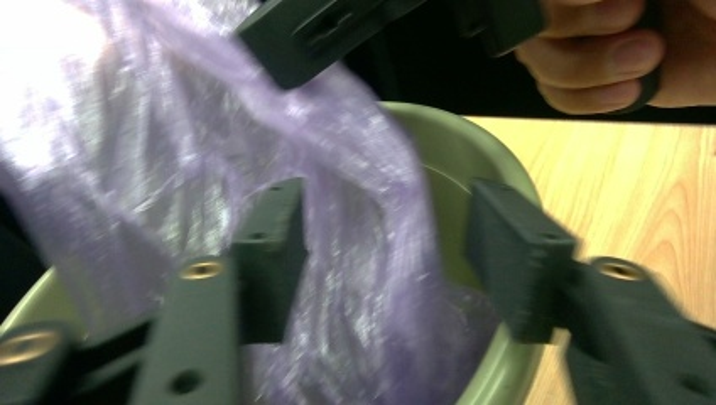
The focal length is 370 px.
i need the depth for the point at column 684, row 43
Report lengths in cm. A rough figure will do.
13 cm

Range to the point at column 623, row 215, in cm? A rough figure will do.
33 cm

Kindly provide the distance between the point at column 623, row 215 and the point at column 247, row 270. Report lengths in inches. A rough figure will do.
15 in

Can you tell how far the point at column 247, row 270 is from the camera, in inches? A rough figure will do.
3 in

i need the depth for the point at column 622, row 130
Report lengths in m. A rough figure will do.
0.41 m

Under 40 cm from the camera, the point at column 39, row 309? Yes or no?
Yes

